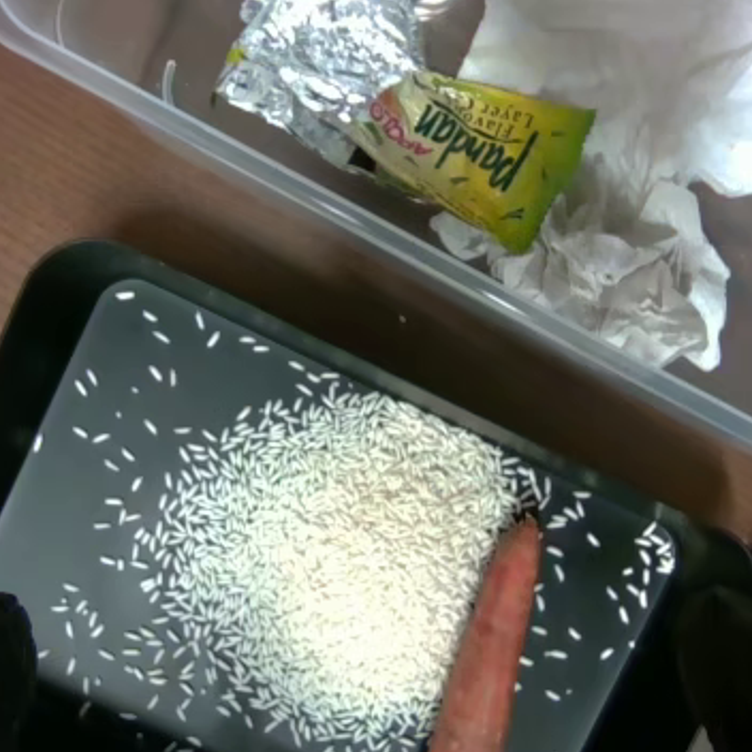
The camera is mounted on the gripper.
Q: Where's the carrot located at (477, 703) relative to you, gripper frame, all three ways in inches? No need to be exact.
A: right: 2 in; down: 6 in; forward: 4 in
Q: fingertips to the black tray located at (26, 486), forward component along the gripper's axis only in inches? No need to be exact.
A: around 6 in
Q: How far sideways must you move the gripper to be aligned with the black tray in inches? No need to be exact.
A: left: 5 in
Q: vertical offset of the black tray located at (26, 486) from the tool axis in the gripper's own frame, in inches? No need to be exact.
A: down: 3 in
